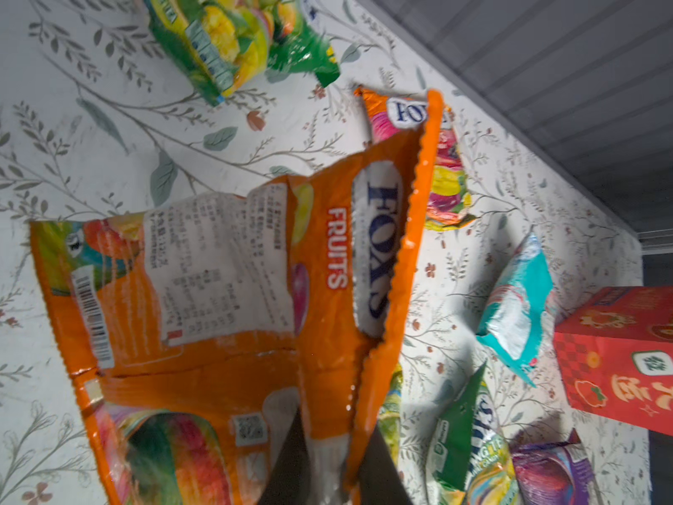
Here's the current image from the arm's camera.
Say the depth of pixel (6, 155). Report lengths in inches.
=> 6.5 inches
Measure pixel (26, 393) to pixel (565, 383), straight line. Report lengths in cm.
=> 58.6 centimeters
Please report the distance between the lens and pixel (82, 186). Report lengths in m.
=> 0.180 meters
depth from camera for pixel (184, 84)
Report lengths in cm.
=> 21.8 centimeters
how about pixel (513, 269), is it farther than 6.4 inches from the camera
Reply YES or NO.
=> YES
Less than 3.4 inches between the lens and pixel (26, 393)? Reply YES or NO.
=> NO
